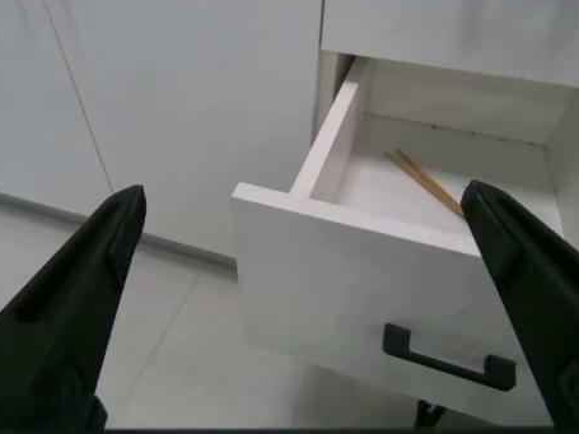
Measured in 3D, the distance from the point at (17, 105) to the point at (31, 247) is 35 cm.
The point at (486, 8) lies at a distance from the point at (285, 93) of about 24 cm.
The point at (17, 105) lies at roughly 69 cm from the camera.
The distance from the point at (274, 245) to the point at (416, 197) is 31 cm.
